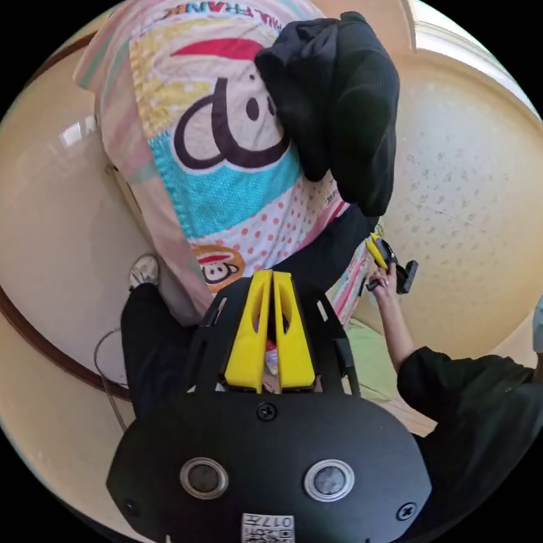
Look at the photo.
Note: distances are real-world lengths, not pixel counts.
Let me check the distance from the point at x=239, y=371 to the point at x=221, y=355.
0.011 m
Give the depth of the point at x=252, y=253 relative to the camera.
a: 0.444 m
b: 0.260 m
b
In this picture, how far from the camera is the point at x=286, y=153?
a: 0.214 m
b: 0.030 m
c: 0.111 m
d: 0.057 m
a
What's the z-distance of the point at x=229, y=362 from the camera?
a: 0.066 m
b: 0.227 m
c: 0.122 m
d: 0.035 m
a
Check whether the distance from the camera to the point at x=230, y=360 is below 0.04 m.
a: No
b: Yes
a
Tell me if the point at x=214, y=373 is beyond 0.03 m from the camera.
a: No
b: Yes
b
